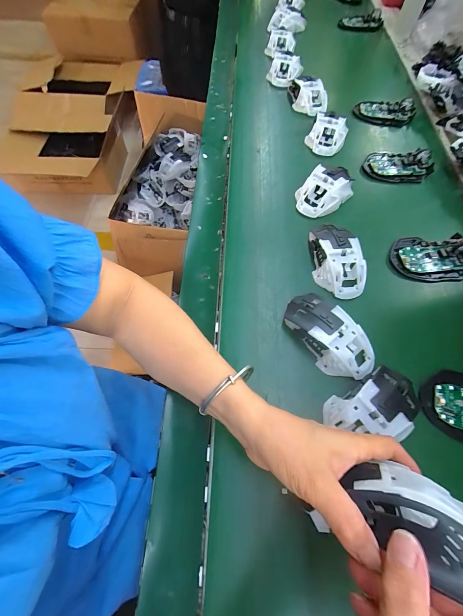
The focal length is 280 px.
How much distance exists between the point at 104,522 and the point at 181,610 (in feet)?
0.31

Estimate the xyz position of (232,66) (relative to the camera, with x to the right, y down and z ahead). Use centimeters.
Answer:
(0.3, -58.1, 66.2)

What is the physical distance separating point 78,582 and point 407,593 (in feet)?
1.07

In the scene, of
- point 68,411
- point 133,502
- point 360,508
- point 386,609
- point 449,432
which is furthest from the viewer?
point 133,502

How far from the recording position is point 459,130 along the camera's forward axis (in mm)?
488

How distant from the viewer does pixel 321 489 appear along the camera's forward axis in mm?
180

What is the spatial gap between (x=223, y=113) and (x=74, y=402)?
1.920 feet

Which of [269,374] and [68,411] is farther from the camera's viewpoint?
[269,374]

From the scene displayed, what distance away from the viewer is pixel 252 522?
0.32 metres

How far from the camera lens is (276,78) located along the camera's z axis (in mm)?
586

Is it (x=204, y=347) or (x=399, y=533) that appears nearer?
(x=399, y=533)

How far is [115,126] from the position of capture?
1411mm

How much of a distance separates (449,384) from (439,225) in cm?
31.5

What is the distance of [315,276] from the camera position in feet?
1.23

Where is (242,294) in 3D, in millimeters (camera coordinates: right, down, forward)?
(15, -18, 373)

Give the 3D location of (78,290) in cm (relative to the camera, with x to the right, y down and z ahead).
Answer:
(-13.6, -1.6, 24.5)

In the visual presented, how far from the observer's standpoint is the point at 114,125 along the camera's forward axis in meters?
1.40

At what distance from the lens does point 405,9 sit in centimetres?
68.3

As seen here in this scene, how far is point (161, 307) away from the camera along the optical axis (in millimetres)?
294

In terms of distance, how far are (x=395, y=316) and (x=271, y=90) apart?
0.53 m

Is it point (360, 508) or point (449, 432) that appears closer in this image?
point (360, 508)

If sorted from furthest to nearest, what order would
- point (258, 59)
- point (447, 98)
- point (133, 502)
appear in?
point (258, 59) > point (447, 98) > point (133, 502)

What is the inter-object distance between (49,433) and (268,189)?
1.432 feet
